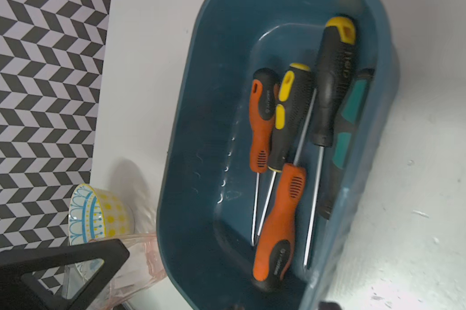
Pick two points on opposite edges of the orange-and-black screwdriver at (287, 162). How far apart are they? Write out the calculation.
Real span: about 16.8 cm
Edge pixels: (270, 289), (302, 64)
Apparent span = sqrt((302 - 270)^2 + (289 - 64)^2) = 227 px
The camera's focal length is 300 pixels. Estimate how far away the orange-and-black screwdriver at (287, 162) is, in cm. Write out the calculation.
Depth = focal length * real span / apparent span = 300 * 16.8 / 227 = 22.2 cm
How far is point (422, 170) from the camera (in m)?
0.195
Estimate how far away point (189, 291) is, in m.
0.240
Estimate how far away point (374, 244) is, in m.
0.215
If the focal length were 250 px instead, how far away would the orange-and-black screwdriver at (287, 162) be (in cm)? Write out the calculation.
Depth = focal length * real span / apparent span = 250 * 16.8 / 227 = 18.5 cm
